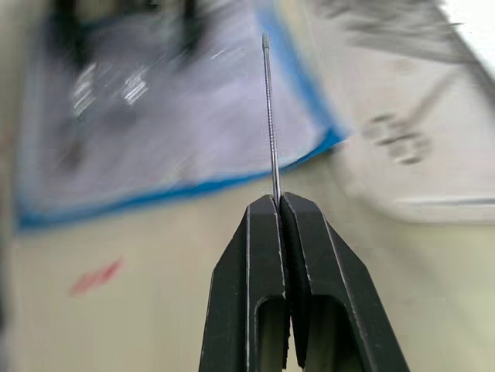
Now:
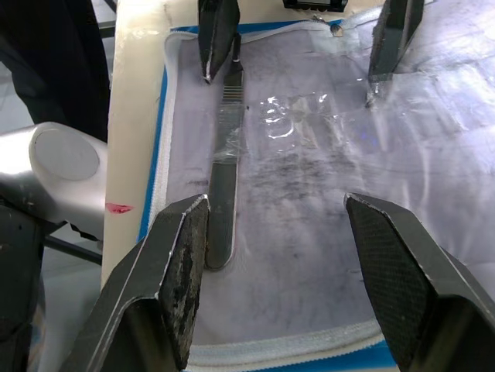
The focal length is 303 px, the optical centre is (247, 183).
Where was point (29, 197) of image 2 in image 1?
out of view
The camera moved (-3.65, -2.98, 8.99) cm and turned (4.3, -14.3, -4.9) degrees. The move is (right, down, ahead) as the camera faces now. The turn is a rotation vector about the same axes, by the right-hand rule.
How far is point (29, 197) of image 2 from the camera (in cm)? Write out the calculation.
Same point in image 1: out of view, so can't triangulate
Depth ≈ 24.3 cm
